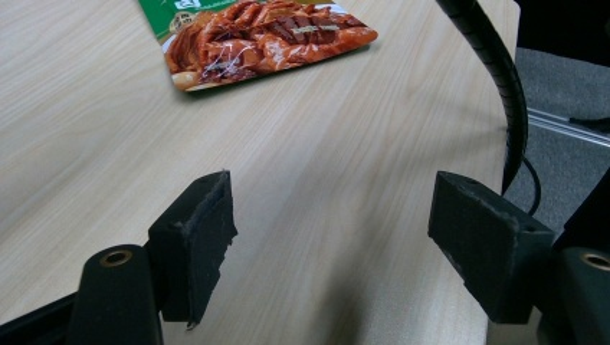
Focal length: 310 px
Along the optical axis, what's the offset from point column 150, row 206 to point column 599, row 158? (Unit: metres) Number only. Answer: 0.875
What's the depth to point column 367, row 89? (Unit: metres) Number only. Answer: 0.222
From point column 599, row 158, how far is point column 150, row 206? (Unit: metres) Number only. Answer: 1.381
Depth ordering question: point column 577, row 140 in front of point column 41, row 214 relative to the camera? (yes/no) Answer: no
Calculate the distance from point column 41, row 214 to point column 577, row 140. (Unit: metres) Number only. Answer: 1.444
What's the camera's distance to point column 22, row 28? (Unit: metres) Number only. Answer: 0.263
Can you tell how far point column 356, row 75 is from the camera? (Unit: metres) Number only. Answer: 0.232
